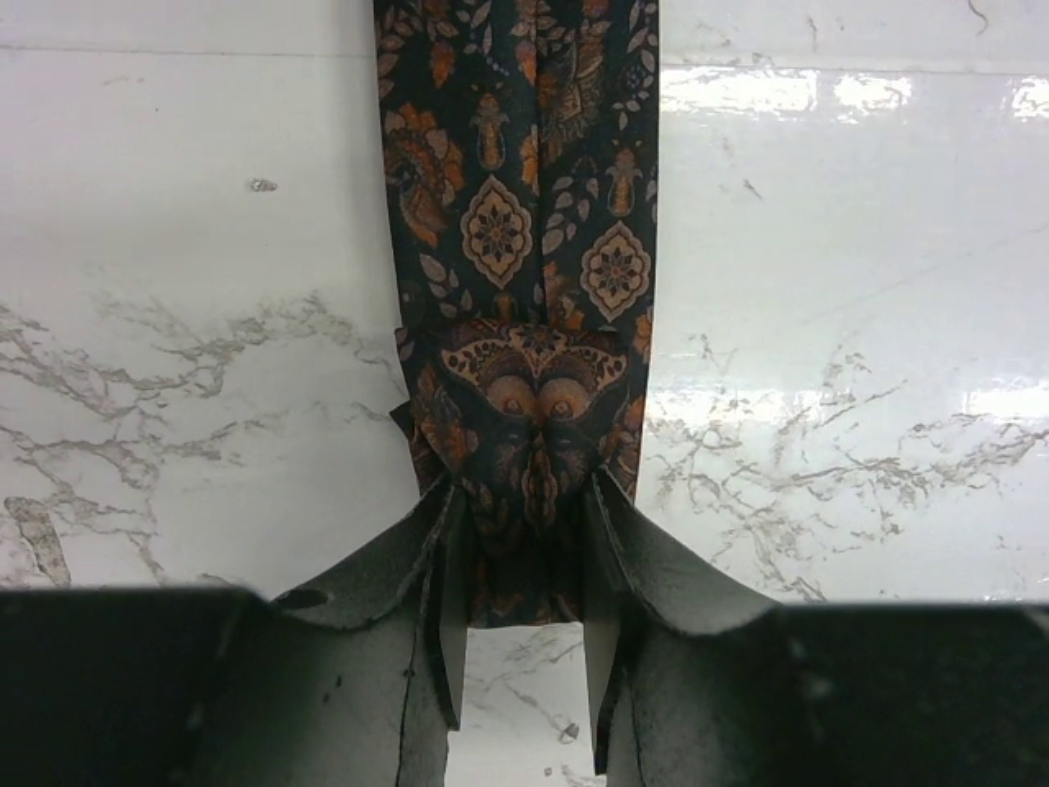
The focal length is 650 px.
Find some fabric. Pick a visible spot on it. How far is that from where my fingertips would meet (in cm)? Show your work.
Where the fingertips would meet: pixel (526, 477), depth ≈ 14.9 cm
Fabric: pixel (518, 105), depth ≈ 13.0 cm
Ahead = object depth - fingertip depth = 13.0 - 14.9 = -1.9 cm
Right of the fingertips ≈ -0.1 cm
Down from the fingertips ≈ -7.8 cm
Straight-line distance = √(ahead² + right² + down²) = √((-1.9)² + (-0.1)² + (-7.8)²) = 8.0 cm
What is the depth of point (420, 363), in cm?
12.6
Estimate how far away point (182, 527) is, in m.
0.161
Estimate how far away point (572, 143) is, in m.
0.136
